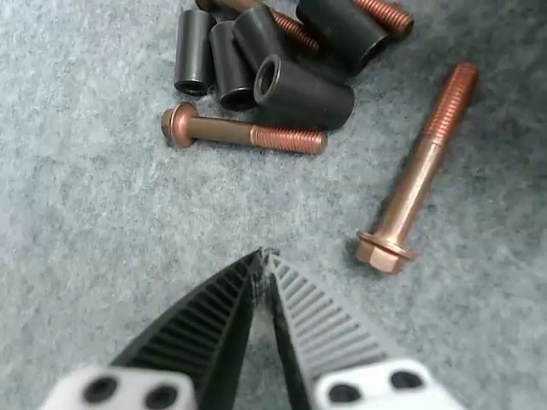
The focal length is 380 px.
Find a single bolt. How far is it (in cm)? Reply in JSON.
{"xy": [419, 171], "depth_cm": 12.7}
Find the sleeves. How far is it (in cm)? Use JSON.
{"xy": [303, 90], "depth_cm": 13.5}
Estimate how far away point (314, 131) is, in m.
0.148
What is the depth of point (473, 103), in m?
0.130
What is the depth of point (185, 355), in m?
0.086
